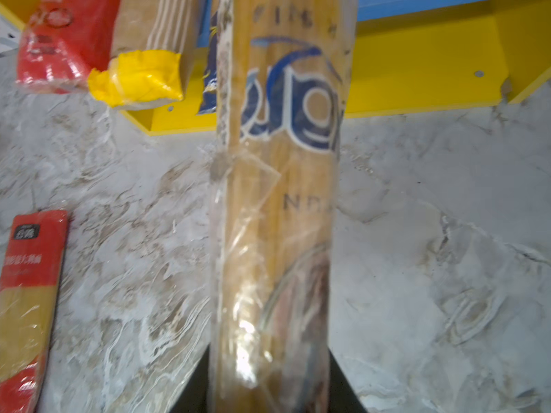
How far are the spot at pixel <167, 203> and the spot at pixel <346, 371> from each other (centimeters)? about 30 cm
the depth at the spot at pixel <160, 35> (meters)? about 0.17 m
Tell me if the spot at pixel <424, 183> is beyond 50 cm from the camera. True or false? false
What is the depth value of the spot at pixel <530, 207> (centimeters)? about 26 cm
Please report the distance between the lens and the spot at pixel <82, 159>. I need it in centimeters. about 39 cm
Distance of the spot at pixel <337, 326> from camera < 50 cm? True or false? true
